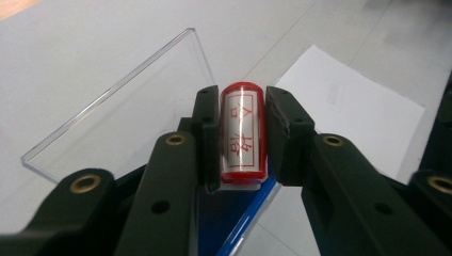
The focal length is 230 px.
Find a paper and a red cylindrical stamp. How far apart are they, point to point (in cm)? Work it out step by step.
Paper: at (356, 110), depth ≈ 25.5 cm
Red cylindrical stamp: at (243, 146), depth ≈ 10.3 cm
Gap across the image ≈ 13.9 cm
Depth gap = 25.5 - 10.3 = 15.2 cm
Distance = √(gap across the image² + depth gap²) = √(13.9² + 15.2²) = 20.6 cm
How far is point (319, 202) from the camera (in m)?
0.076
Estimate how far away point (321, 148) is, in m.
0.075
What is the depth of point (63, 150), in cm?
21.7
